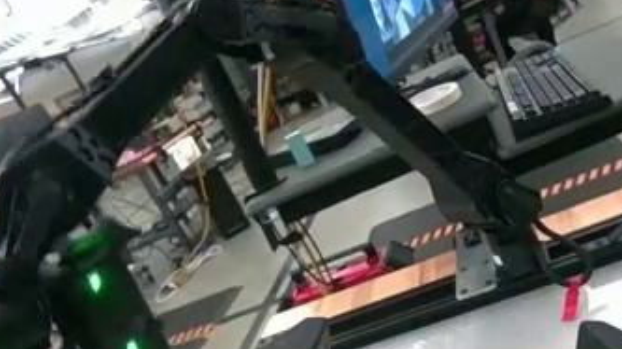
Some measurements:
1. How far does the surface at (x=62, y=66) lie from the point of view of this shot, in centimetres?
That's 515 cm.
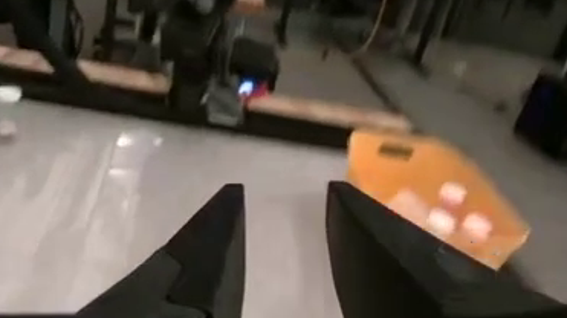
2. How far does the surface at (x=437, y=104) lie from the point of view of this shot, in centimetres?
That's 373 cm.
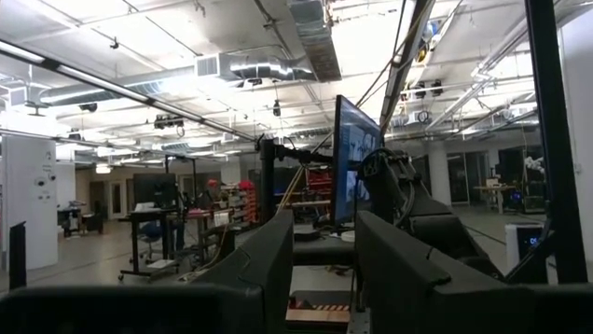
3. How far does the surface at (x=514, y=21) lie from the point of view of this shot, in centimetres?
That's 342 cm.
